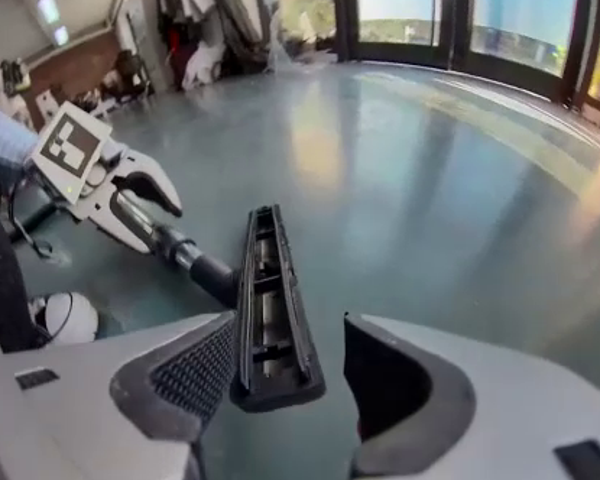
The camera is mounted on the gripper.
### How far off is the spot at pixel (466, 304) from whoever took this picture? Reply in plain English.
The spot at pixel (466, 304) is at a depth of 0.212 m.

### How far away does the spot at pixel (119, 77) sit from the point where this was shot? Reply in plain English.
The camera is separated from the spot at pixel (119, 77) by 2.517 m.

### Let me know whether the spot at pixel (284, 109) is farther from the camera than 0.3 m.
Yes

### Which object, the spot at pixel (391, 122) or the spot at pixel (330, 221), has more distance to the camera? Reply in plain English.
Between the spot at pixel (391, 122) and the spot at pixel (330, 221), the more distant from the lens is the spot at pixel (391, 122).

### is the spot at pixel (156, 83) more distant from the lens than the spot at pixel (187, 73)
Yes

